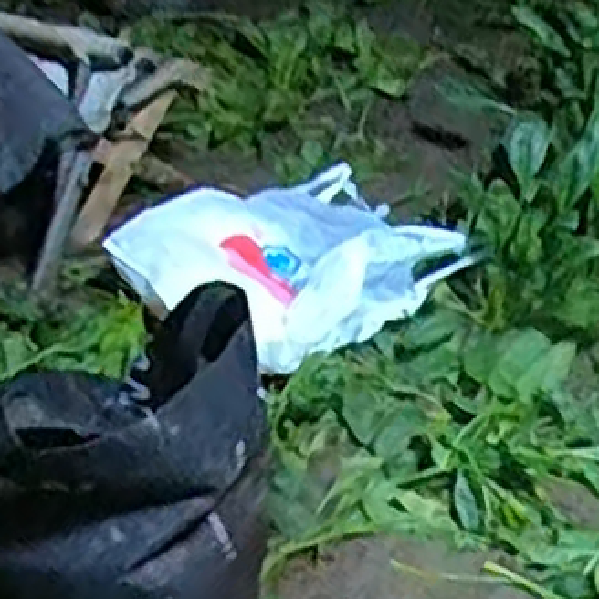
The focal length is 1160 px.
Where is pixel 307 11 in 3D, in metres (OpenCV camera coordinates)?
(0.015, -0.463, 1.913)

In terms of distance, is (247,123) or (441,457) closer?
(441,457)

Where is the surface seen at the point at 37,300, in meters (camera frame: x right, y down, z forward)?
(-0.268, 0.002, 1.214)

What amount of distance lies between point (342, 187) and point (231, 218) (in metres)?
0.152

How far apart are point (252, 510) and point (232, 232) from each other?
46.4 centimetres

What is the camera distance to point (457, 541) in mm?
1008

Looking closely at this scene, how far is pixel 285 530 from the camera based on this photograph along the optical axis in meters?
1.003

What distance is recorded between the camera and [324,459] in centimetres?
107.8

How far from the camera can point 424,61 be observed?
5.939 ft

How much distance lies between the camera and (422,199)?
1.439 m

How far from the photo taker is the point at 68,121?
1.224 m

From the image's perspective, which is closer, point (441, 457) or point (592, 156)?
point (441, 457)

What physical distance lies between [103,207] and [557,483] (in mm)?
659

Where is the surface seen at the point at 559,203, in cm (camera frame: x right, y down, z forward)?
(26.9, -9.9, 118.8)

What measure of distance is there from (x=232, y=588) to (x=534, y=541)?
280mm

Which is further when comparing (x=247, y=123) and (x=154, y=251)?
(x=247, y=123)

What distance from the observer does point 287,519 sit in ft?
3.320

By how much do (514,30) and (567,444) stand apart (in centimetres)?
99.7

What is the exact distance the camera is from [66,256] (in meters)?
1.286

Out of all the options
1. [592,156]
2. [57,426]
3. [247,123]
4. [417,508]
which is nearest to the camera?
[57,426]

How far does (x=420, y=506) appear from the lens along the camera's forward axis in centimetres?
103.6

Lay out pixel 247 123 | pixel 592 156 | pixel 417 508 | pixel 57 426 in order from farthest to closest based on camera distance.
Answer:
1. pixel 247 123
2. pixel 592 156
3. pixel 417 508
4. pixel 57 426

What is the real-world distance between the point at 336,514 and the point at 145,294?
1.039 ft
